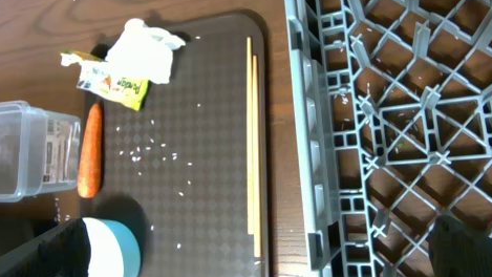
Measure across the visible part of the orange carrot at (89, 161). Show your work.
Actual span ≈ 13.2 cm
Edge pixels: (89, 197), (91, 107)
Span in pixels = √((91 - 89)² + (197 - 107)²) = 90 px
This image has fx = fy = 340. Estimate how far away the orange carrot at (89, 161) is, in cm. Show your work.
Distance = focal length · actual span / span in pixels = 340 · 13.2 / 90 = 49.9 cm
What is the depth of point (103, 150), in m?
0.51
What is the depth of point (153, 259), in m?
0.45
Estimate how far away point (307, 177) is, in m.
0.29
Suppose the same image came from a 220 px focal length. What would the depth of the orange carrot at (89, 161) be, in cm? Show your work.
Distance = focal length · actual span / span in pixels = 220 · 13.2 / 90 = 32.3 cm
